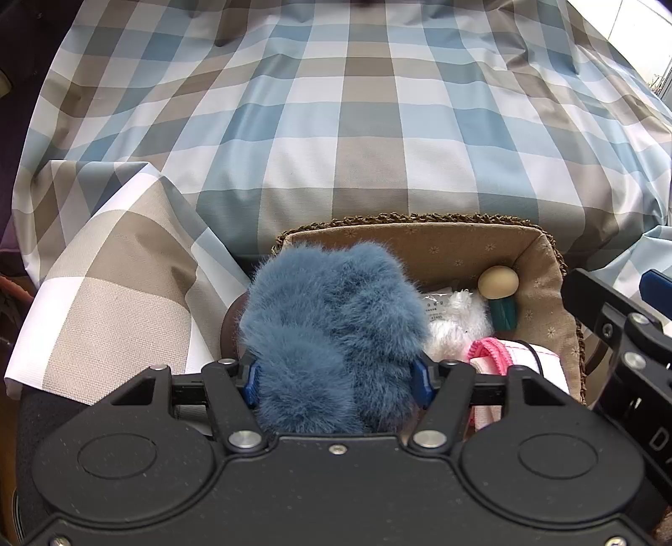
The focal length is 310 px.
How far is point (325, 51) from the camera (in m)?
0.37
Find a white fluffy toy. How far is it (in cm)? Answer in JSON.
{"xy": [460, 323], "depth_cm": 22.9}
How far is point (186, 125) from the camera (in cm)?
31.4
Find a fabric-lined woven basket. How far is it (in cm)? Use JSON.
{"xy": [546, 303], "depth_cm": 21.8}
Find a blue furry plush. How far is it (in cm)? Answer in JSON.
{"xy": [336, 331], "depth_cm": 11.6}
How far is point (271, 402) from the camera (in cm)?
9.7
